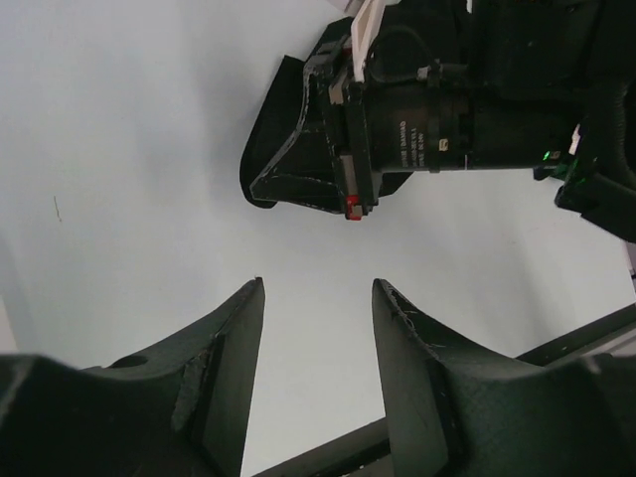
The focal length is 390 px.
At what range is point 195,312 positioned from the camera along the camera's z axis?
0.411 m

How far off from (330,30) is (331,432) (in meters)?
0.504

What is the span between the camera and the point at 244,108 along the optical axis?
467 mm

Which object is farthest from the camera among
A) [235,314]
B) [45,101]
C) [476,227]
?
[476,227]

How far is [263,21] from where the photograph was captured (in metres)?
0.494

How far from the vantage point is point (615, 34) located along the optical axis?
15.8 cm

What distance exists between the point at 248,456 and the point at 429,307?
0.289 metres

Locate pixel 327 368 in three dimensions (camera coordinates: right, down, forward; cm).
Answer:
(0.7, 15.0, 45.9)

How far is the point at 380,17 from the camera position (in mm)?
214

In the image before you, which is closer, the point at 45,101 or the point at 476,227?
the point at 45,101

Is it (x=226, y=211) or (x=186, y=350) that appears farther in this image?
(x=226, y=211)

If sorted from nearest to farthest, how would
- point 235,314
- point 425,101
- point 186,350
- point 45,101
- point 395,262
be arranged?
1. point 186,350
2. point 235,314
3. point 425,101
4. point 45,101
5. point 395,262

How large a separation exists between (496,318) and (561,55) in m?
0.475

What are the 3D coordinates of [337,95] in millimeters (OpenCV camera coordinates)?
(9, -80, 213)

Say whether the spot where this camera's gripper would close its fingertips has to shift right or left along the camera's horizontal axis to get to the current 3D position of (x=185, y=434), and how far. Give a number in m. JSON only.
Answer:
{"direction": "left", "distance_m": 0.021}

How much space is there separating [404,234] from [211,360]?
0.473 metres

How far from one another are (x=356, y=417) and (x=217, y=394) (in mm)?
426

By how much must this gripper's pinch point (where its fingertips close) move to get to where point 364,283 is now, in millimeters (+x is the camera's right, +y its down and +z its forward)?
(56, 36, 344)

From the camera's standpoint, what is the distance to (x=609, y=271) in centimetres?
68.7

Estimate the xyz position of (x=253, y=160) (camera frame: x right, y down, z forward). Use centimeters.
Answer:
(-6.7, -8.1, 38.8)

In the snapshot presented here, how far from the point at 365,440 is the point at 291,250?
245mm

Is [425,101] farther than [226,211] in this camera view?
No

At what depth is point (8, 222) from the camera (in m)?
0.359

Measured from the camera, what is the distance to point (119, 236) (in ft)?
1.292

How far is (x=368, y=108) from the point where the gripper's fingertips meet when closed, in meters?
0.121

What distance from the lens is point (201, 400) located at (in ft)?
0.237

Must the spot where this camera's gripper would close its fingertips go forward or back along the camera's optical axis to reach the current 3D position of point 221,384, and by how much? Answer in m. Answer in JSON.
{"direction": "back", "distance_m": 0.063}
